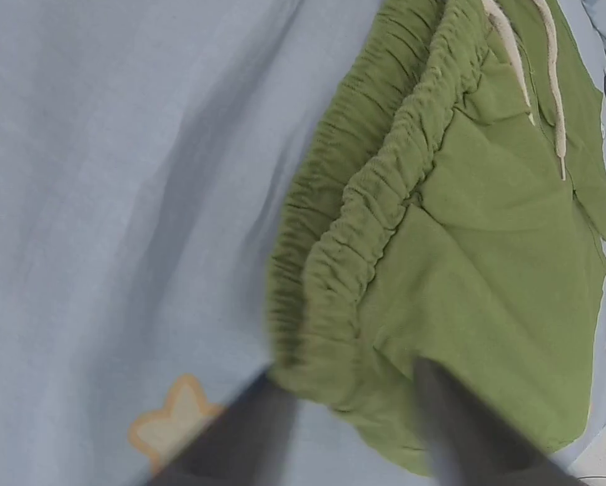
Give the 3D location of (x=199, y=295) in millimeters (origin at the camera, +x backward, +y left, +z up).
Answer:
(-93, 30, -15)

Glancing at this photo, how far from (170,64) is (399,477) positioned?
196 mm

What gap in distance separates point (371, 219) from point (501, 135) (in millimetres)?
78

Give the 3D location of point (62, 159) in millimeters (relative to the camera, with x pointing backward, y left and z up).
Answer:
(-72, 62, 19)

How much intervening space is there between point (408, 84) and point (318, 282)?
81mm

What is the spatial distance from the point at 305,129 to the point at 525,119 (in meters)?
0.106

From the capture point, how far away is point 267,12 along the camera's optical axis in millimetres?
95

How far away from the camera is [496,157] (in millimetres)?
118

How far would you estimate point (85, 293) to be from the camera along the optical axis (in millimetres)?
77

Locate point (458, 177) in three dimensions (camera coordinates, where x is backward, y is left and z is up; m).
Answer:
(-0.115, -0.060, 0.025)

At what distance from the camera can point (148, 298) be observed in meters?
0.086

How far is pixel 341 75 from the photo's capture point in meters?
0.113

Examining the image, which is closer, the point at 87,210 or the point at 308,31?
the point at 87,210

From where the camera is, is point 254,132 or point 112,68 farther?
point 254,132

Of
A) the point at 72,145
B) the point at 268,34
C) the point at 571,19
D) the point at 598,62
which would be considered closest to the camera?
the point at 72,145

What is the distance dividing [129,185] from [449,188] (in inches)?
4.25

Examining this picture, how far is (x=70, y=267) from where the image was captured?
0.247ft

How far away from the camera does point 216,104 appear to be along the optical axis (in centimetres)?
9.1

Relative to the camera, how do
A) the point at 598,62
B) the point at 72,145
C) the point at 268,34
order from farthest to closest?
1. the point at 598,62
2. the point at 268,34
3. the point at 72,145

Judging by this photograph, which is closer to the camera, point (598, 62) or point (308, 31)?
point (308, 31)

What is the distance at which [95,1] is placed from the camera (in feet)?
0.228

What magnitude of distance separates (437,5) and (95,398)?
18.4cm

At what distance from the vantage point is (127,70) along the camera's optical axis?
7.7 centimetres
